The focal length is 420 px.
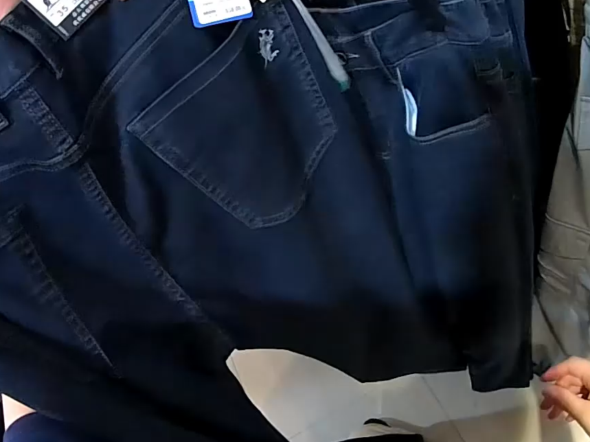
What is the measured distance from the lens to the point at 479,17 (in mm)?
274

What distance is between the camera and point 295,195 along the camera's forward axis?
0.398 metres

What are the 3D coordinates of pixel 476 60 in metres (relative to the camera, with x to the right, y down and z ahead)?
(0.149, -0.130, 0.303)

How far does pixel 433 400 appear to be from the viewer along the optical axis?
1.206 metres

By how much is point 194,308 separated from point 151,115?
17.6 cm

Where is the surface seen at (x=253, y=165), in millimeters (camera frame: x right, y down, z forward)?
(-34, -46, 348)

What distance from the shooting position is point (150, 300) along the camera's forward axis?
32.1 centimetres

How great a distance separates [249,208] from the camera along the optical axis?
0.362m

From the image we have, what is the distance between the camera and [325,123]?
387mm

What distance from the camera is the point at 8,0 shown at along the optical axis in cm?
19.0

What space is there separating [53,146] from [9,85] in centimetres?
4.9

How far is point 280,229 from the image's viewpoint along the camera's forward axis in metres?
0.400

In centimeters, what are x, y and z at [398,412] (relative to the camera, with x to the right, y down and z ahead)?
(34.5, 61.4, 123.9)

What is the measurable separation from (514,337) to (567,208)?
328 mm

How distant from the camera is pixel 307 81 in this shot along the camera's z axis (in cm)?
35.5

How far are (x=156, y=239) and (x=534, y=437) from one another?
49.00 inches

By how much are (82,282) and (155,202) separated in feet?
0.273
